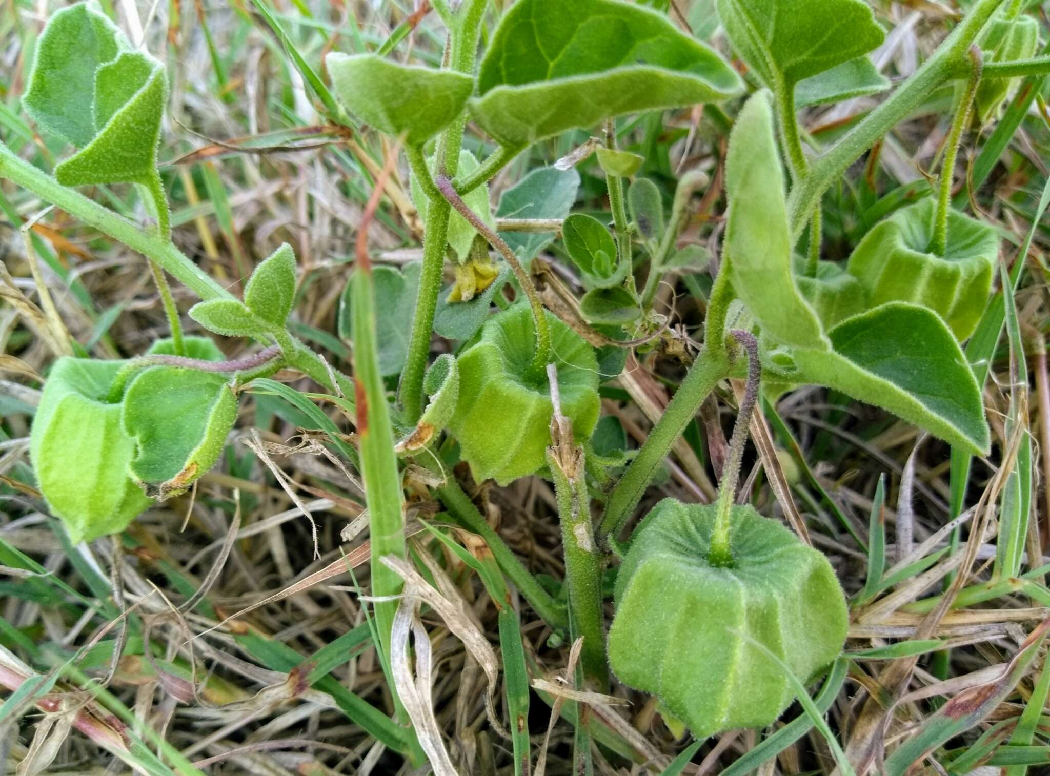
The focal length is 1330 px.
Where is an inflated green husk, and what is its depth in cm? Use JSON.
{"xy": [722, 616], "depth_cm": 14.7}
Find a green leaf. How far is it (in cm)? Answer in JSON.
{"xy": [763, 231], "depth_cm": 12.8}
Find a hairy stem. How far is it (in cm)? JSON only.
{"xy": [735, 455], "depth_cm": 15.6}
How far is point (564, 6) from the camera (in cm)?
12.9
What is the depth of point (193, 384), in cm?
17.1
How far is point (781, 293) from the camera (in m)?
0.13
